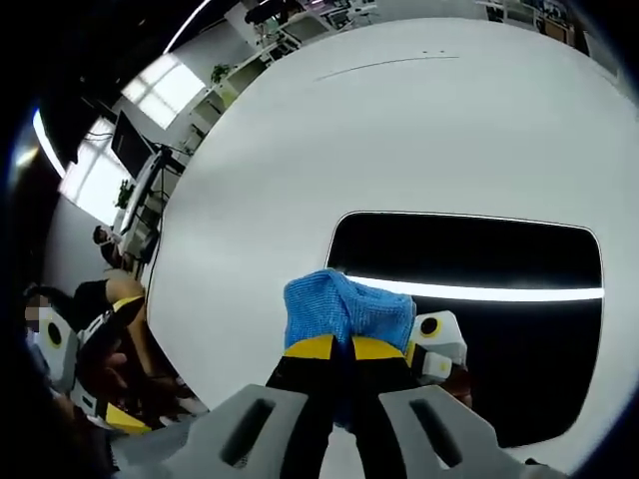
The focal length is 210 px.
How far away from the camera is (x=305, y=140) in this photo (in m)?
0.250

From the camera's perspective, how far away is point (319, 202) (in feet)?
0.635

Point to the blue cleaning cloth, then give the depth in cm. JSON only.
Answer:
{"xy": [347, 308], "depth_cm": 10.5}

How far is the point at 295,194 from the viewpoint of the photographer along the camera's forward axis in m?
0.213

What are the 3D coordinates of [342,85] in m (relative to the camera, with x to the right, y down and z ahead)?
(0.021, -0.266, 0.282)

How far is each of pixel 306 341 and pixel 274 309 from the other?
0.082 meters

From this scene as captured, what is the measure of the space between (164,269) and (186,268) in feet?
0.380

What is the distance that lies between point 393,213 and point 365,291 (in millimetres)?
73

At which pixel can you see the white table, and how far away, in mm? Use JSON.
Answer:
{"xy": [300, 150], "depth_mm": 244}

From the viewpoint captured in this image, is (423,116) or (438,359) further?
(423,116)

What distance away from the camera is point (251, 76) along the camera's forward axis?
2697 mm

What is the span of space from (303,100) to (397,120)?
8.39 inches

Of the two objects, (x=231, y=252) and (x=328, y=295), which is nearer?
(x=328, y=295)

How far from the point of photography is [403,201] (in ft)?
0.511

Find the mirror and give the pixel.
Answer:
(499, 269)

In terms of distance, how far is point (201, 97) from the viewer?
10.350 ft

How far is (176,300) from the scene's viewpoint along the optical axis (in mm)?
255

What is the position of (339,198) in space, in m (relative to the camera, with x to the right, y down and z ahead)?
(0.008, -0.040, 0.185)

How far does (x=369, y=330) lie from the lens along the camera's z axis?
4.01 inches

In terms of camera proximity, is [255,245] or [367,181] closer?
[367,181]
